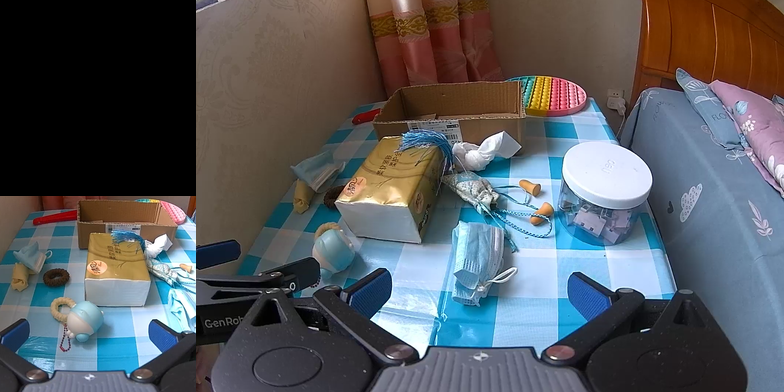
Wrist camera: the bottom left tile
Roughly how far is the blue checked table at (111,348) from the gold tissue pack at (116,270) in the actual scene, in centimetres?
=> 11.1 centimetres.
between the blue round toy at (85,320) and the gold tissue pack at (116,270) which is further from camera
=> The gold tissue pack.
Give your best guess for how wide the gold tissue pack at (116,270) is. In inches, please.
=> 3.6 inches.
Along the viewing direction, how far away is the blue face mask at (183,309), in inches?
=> 9.6 inches.
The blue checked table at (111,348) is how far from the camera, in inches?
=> 9.3 inches.
